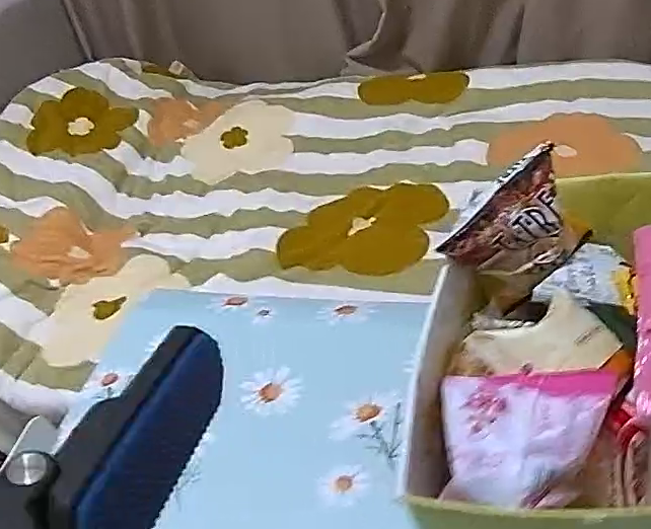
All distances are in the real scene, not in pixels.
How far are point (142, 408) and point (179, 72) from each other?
1904mm

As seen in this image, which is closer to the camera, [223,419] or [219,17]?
[223,419]

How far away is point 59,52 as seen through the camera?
1719 mm

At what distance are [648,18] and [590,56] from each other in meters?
0.185

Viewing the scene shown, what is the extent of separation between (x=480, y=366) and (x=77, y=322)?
79.7cm

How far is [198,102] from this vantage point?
165.7cm

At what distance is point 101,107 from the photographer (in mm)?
1543

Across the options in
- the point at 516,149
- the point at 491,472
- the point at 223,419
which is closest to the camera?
the point at 491,472

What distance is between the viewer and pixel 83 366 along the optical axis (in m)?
0.908

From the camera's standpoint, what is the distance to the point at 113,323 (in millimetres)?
968

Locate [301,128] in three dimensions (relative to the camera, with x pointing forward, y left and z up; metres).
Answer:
(1.365, 0.057, 0.299)

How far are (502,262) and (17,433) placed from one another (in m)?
0.972

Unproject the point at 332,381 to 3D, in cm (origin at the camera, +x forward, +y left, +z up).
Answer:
(56.3, -0.3, -10.6)

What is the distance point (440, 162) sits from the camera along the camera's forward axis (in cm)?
115.6

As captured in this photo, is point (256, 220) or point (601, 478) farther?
point (256, 220)

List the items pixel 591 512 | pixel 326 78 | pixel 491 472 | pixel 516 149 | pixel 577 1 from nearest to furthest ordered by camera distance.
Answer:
pixel 591 512 → pixel 491 472 → pixel 516 149 → pixel 577 1 → pixel 326 78

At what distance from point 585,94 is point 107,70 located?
4.247 ft

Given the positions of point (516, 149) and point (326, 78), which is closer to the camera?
point (516, 149)

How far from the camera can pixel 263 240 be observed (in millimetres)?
1070

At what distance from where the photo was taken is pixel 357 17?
1589 millimetres

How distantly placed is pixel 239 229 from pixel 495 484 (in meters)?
0.866

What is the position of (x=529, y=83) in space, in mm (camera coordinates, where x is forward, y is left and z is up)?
(1278, -446, 398)

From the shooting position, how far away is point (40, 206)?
1232mm
